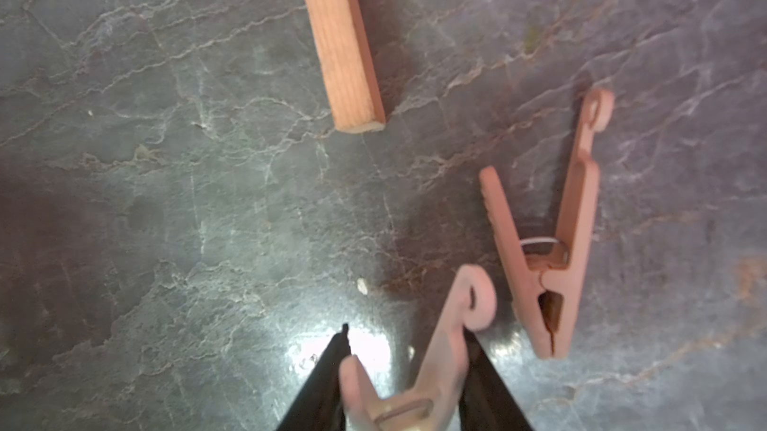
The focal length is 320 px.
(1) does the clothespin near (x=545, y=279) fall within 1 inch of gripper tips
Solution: No
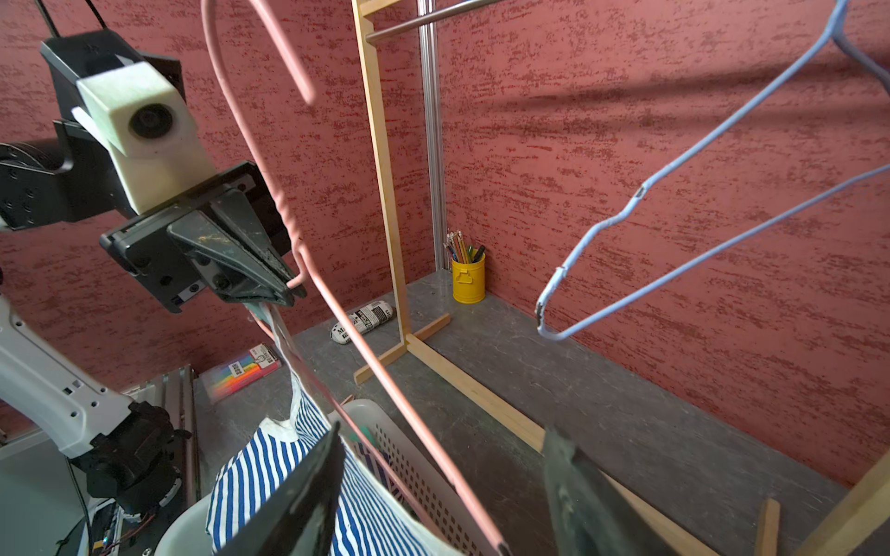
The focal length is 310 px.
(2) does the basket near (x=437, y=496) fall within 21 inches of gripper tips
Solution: Yes
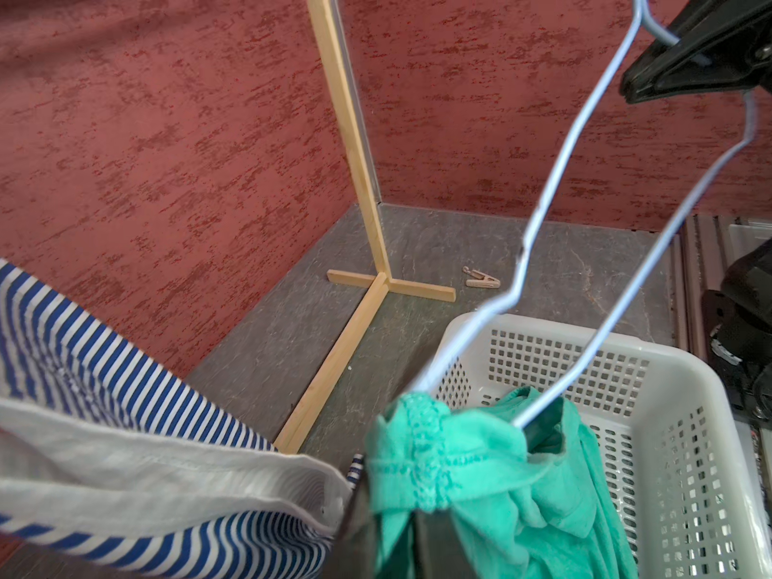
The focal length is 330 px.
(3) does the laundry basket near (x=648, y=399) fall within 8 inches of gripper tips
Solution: No
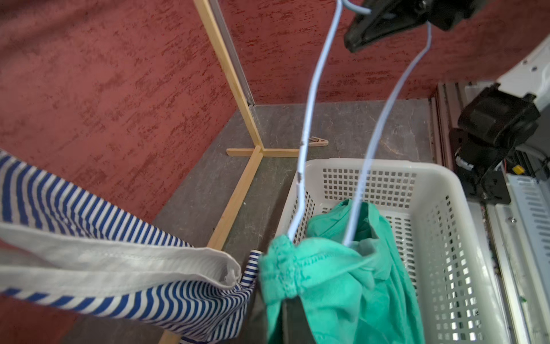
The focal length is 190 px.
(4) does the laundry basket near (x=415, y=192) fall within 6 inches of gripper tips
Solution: No
